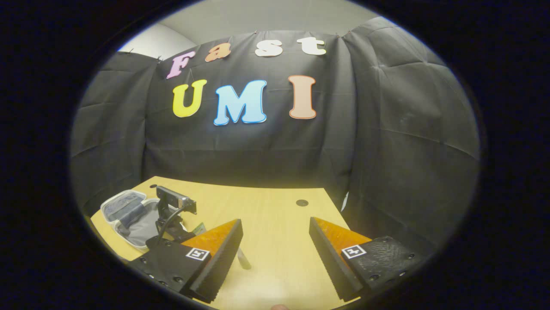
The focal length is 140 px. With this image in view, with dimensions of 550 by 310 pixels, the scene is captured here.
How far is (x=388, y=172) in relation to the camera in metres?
0.46

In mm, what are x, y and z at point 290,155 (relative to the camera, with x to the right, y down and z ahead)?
(88, -21, 777)

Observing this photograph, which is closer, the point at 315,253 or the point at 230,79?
the point at 315,253

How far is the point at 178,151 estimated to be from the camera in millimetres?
820

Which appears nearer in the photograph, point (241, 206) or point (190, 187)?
point (241, 206)

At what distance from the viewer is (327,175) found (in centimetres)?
77.8

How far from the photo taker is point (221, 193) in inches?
23.84

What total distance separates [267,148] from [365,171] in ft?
1.86

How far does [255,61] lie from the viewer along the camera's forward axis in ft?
2.17

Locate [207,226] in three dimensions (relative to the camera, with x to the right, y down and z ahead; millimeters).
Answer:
(-239, 268, 384)

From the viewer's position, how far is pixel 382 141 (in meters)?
0.50

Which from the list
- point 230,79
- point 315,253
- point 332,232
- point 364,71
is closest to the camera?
point 332,232

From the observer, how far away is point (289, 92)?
0.70 meters

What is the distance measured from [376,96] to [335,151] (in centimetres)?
43.5

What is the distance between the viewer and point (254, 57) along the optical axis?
652 mm

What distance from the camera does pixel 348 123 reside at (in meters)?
0.67

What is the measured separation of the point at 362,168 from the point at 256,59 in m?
0.99

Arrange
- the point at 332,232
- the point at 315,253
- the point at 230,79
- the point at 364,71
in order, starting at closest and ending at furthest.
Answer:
the point at 332,232, the point at 315,253, the point at 364,71, the point at 230,79

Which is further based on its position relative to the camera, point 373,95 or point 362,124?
point 362,124

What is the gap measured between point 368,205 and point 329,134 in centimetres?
50.3

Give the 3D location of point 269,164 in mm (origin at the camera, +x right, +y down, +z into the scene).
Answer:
(-35, 36, 795)

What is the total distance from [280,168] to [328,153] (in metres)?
0.29

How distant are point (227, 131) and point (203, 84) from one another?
451mm
